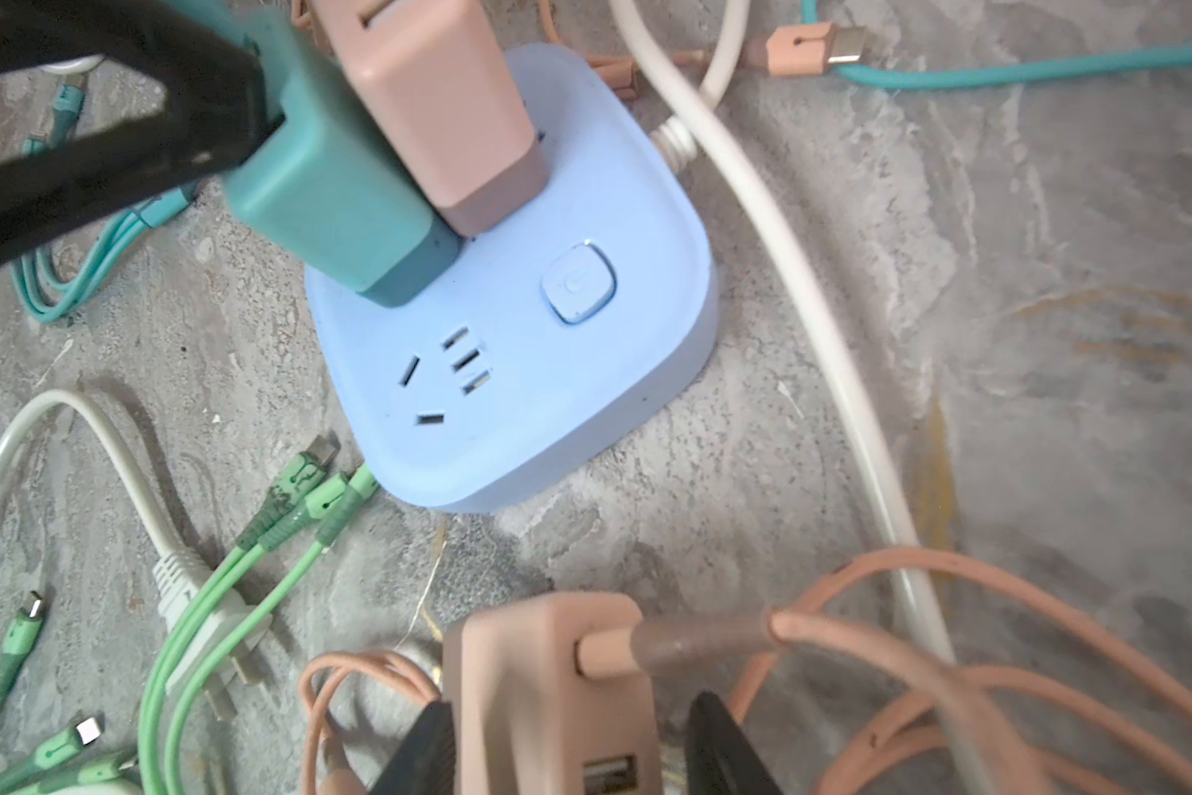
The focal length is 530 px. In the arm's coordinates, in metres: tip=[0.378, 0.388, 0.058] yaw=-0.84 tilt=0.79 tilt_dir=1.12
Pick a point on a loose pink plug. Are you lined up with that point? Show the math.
Loose pink plug: at (551, 782)
Where the gripper would land if it went straight down: (553, 727)
Offset right in the picture ≈ 0.002 m
Offset up in the picture ≈ -0.006 m
Picture right, in the arm's axes = (cos(yaw), sin(yaw)) = (cos(-0.84), sin(-0.84)) = (0.667, -0.745)
Picture up, in the arm's axes = (-sin(yaw), cos(yaw)) = (0.745, 0.667)
Move = offset right * picture right + offset up * picture up = 0.002 * (0.667, -0.745) + (-0.006) * (0.745, 0.667) = (-0.003, -0.005) m
Target = tip + move = (0.378, 0.388) + (-0.003, -0.005) = (0.375, 0.383) m
Length of the move = sqrt((-0.003)^2 + (-0.005)^2) = 0.006 m
Lined up (within 0.02 m)? 0.006 < 0.02, so yes
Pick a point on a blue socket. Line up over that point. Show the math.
Blue socket: at (559, 386)
Where the gripper would land if it went straight down: (553, 727)
Offset right in the picture ≈ -0.001 m
Offset up in the picture ≈ 0.062 m
Picture right, in the arm's axes = (cos(yaw), sin(yaw)) = (cos(-0.84), sin(-0.84)) = (0.667, -0.745)
Picture up, in the arm's axes = (-sin(yaw), cos(yaw)) = (0.745, 0.667)
Move = offset right * picture right + offset up * picture up = -0.001 * (0.667, -0.745) + 0.062 * (0.745, 0.667) = (0.046, 0.042) m
Target = tip + move = (0.378, 0.388) + (0.046, 0.042) = (0.424, 0.430) m
Length of the move = sqrt(0.046^2 + 0.042^2) = 0.062 m
Already lined up (within 0.02 m)? 0.062 >= 0.02, so no
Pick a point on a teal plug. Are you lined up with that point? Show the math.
Teal plug: at (328, 203)
Where the gripper would land if it went straight down: (553, 727)
Offset right in the picture ≈ -0.035 m
Offset up in the picture ≈ 0.089 m
Picture right, in the arm's axes = (cos(yaw), sin(yaw)) = (cos(-0.84), sin(-0.84)) = (0.667, -0.745)
Picture up, in the arm's axes = (-sin(yaw), cos(yaw)) = (0.745, 0.667)
Move = offset right * picture right + offset up * picture up = -0.035 * (0.667, -0.745) + 0.089 * (0.745, 0.667) = (0.043, 0.085) m
Target = tip + move = (0.378, 0.388) + (0.043, 0.085) = (0.421, 0.473) m
Length of the move = sqrt(0.043^2 + 0.085^2) = 0.095 m
Lined up (within 0.02 m)? 0.095 >= 0.02, so no
